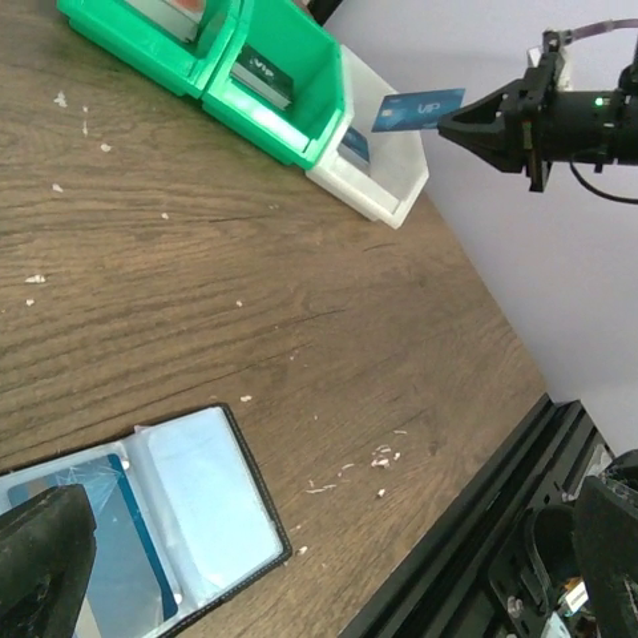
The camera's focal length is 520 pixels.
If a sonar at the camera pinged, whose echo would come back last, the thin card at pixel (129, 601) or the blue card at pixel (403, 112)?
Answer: the blue card
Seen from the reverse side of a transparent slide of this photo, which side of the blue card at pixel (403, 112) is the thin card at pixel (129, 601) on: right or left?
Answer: right
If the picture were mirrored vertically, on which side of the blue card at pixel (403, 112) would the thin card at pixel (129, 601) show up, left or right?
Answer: left
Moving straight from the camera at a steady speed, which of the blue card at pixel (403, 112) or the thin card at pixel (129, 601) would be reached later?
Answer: the blue card
